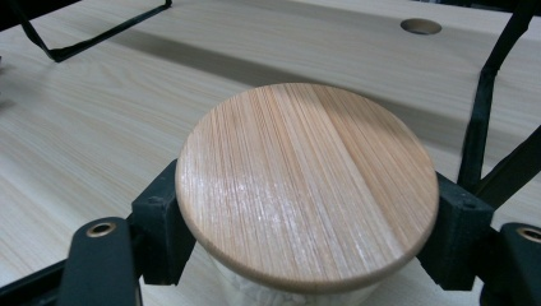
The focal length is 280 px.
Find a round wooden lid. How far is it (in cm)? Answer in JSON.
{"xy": [306, 184], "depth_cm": 6.7}
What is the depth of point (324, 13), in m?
0.401
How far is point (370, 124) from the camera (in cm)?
8.3
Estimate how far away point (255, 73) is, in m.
0.303
